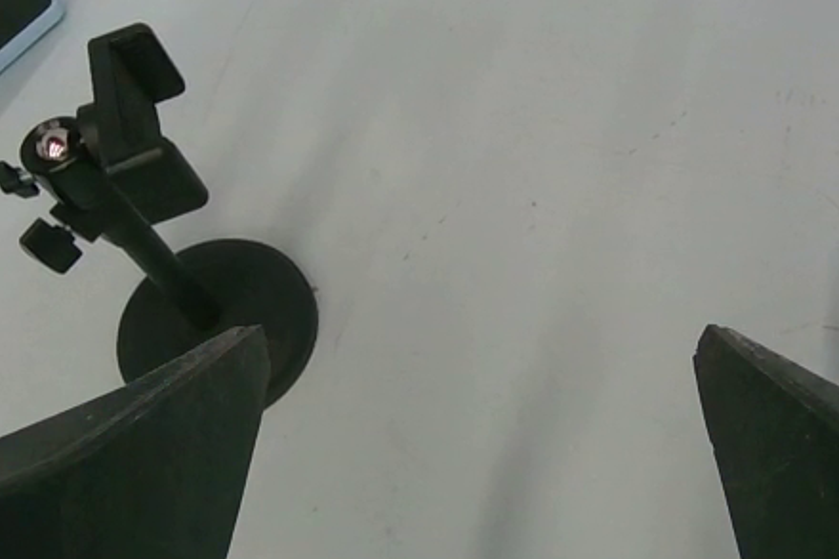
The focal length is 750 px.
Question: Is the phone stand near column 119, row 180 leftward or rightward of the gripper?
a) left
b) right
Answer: a

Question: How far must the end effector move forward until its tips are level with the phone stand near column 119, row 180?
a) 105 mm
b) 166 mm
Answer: a

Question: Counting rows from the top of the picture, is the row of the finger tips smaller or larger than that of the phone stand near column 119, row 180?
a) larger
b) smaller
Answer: a

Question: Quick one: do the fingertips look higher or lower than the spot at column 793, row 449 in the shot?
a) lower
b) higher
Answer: b

